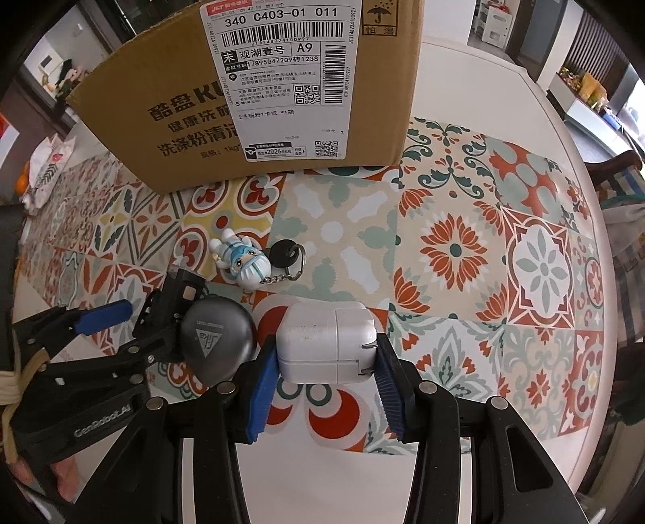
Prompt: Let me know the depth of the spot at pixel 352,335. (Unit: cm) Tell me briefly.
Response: 10.0 centimeters from the camera.

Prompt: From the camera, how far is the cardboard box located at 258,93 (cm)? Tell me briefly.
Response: Around 10.9 centimeters.

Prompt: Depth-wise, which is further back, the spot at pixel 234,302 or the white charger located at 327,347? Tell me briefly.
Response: It would be the spot at pixel 234,302.

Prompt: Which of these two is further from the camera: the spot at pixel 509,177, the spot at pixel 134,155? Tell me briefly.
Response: The spot at pixel 509,177, I'd say.

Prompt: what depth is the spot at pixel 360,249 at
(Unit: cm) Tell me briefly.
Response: Looks like 17.0 centimeters.

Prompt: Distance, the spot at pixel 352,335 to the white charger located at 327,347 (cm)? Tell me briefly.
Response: They're about 1.1 centimeters apart.

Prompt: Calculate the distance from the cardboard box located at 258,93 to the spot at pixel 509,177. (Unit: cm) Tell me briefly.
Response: About 22.1 centimeters.

